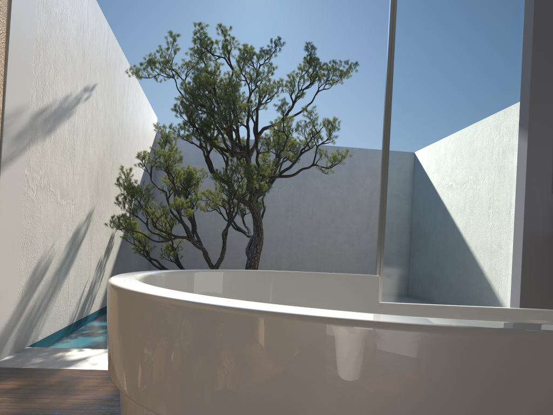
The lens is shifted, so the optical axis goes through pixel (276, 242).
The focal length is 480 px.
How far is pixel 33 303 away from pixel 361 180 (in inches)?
265

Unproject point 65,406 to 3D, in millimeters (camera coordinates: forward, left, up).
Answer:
(2178, 964, -747)

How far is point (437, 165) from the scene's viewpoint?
306cm

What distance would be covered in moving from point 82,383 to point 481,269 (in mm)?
2483

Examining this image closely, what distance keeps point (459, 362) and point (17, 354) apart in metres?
3.29

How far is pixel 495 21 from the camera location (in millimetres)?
3112

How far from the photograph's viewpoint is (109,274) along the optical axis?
5635 millimetres

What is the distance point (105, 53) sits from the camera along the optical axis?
192 inches

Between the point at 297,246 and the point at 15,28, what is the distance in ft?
21.3

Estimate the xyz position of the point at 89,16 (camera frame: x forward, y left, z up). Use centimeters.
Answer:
(431, 168, 203)

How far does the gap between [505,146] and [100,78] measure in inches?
149

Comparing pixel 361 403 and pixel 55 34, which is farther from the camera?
pixel 55 34

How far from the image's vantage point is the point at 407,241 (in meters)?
3.04

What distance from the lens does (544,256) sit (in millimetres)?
3015

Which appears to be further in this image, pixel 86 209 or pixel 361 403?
pixel 86 209

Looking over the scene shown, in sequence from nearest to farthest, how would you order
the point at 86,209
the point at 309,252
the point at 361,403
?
1. the point at 361,403
2. the point at 86,209
3. the point at 309,252

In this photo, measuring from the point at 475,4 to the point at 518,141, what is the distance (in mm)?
929

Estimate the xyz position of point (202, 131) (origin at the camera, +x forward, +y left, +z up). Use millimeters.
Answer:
(5070, 782, 1173)

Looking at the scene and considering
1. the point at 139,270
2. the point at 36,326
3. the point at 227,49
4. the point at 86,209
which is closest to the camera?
the point at 36,326

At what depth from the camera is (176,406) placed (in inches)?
20.2

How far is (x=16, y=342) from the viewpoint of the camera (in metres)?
3.13

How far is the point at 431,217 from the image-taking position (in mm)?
3055

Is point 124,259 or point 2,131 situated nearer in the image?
point 2,131
